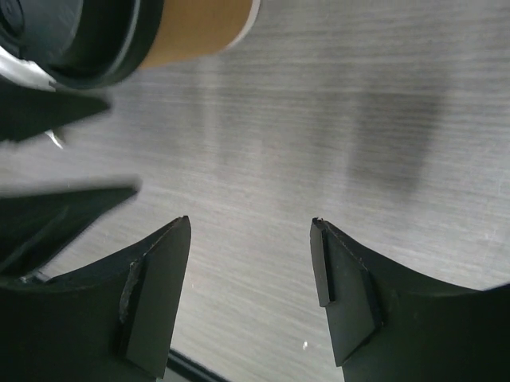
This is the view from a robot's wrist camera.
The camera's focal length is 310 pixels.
How far are the gripper fingertips from the black lid? Round it. Tell me briefly. -> It's 10 cm.
How far is the brown paper cup from my fingertips? Round it. Tell me briefly. -> Something like 9 cm.
